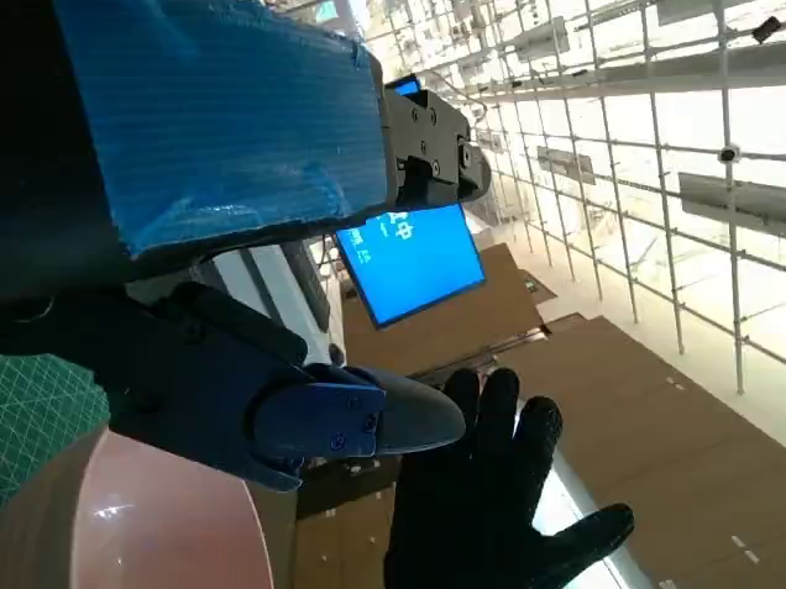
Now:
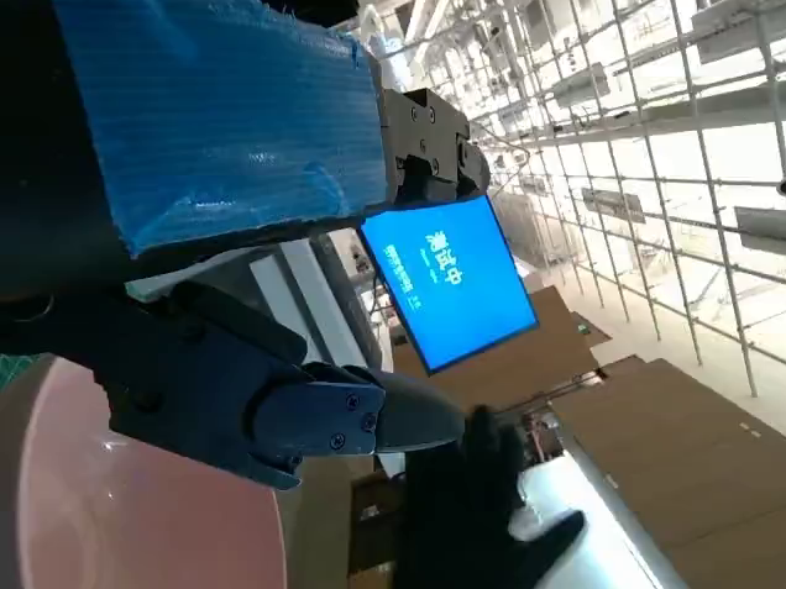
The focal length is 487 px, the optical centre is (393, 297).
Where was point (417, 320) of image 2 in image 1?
[366, 275]
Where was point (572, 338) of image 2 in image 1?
[519, 296]
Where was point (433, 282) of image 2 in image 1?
[383, 236]
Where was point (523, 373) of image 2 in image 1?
[471, 328]
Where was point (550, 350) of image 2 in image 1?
[498, 306]
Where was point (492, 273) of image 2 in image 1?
[443, 229]
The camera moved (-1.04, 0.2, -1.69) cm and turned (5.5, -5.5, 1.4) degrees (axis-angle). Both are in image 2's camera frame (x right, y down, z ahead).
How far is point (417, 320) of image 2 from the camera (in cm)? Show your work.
In image 1: (366, 275)
Lens distortion: small
Without the rotation = (366, 275) rotated by (-5.5, 5.5, -1.4) degrees = (413, 322)
Disparity in x = 413 - 417 = -4 px, too small to triangulate
Depth ≈ 129.6 cm
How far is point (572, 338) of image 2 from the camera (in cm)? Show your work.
In image 1: (519, 296)
Lens distortion: small
Without the rotation = (519, 296) rotated by (-5.5, 5.5, -1.4) degrees = (572, 340)
Disparity in y = 340 - 338 = 2 px, too small to triangulate
Depth ≈ 316.7 cm
